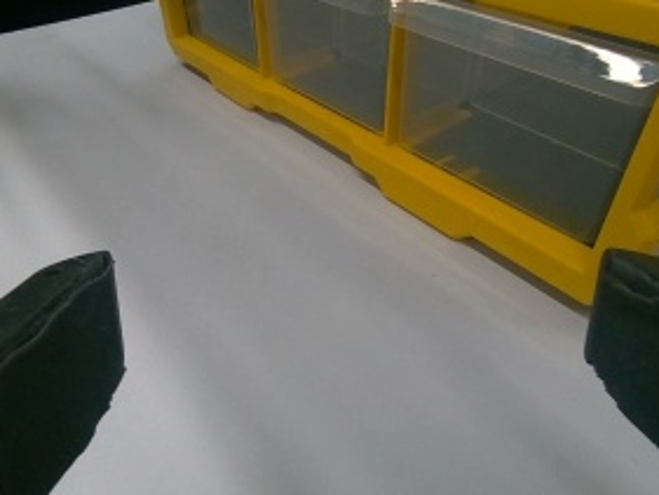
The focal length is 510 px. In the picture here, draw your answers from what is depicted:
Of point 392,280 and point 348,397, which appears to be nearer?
point 348,397

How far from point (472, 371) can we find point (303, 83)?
20.7 centimetres

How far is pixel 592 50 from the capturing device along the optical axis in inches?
6.64

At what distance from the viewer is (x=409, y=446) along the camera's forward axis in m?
0.179

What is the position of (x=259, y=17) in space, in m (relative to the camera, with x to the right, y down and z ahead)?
(-0.045, -0.148, 0.322)

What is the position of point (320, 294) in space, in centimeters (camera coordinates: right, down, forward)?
(-0.5, 2.1, 23.2)

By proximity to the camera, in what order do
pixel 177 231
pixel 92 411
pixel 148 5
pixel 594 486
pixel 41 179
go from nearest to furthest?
pixel 92 411
pixel 594 486
pixel 177 231
pixel 41 179
pixel 148 5

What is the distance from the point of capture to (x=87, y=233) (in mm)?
266

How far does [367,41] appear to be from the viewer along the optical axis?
0.855ft

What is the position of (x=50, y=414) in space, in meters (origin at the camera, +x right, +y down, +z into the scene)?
(-0.038, 0.023, 0.068)

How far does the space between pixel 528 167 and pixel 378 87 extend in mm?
92

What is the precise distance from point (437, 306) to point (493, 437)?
0.201 feet

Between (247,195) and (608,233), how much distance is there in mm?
181

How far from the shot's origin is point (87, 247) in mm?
258

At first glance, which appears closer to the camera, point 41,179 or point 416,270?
point 416,270

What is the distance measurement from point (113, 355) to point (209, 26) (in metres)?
0.359

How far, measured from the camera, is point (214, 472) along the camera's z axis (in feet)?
0.563

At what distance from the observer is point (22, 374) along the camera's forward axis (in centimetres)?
6.2

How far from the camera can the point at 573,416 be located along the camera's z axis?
0.611 ft

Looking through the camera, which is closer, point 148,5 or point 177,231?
point 177,231

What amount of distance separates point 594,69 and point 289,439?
0.532ft

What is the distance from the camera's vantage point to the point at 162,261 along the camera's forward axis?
0.817ft

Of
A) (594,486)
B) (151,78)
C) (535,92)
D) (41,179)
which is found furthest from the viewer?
(151,78)
